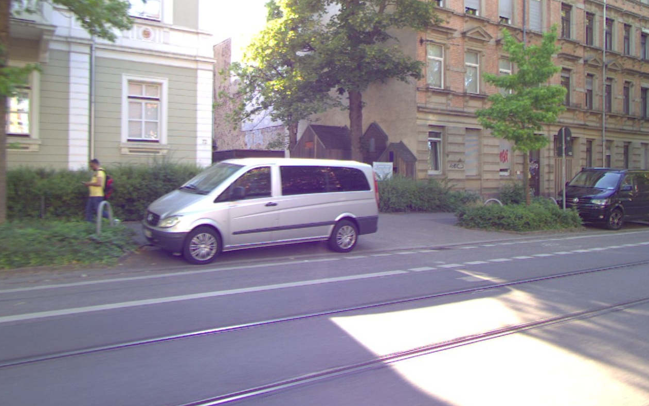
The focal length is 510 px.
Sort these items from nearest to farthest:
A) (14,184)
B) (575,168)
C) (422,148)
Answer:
(14,184) → (422,148) → (575,168)

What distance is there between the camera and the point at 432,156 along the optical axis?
85.2ft

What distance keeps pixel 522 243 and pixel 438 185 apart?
27.3 feet

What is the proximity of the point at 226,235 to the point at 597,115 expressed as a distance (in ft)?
89.2

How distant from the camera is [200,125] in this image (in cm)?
1606

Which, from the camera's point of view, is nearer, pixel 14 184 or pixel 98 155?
pixel 14 184

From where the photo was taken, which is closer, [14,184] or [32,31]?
[14,184]

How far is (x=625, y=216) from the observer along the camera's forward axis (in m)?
20.4

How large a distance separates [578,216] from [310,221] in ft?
34.5

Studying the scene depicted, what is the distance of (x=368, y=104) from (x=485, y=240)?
12.7 metres

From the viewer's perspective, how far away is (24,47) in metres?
12.9

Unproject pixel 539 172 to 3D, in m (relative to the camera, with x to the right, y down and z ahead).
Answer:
(11.04, -1.56, 26.78)

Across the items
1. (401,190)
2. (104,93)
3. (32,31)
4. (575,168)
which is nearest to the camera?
(32,31)

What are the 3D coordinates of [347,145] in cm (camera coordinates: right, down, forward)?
(105, -263, 2384)

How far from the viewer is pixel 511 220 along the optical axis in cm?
1531

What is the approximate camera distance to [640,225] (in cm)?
1683

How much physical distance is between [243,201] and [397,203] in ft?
34.1

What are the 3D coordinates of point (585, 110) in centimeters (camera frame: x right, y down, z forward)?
(1444, -494, 2871)

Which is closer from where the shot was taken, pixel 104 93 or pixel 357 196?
pixel 357 196

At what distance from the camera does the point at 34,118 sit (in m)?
13.2

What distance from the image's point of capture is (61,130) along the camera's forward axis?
13.6 m

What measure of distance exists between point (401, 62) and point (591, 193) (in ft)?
25.4

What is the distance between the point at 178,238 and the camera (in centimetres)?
892
